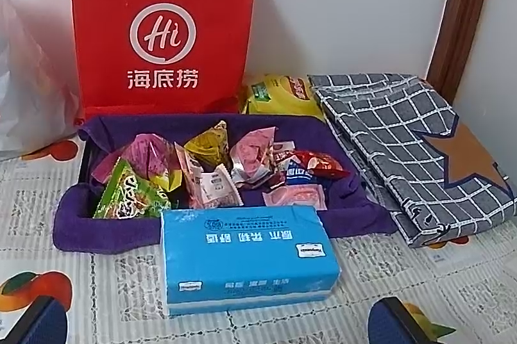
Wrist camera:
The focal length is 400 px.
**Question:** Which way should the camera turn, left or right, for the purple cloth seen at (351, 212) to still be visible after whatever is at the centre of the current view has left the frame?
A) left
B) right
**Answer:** B)

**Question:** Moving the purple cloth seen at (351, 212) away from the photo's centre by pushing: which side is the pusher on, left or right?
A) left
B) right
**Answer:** A)

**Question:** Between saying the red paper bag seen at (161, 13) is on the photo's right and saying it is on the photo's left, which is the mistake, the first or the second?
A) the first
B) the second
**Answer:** A)

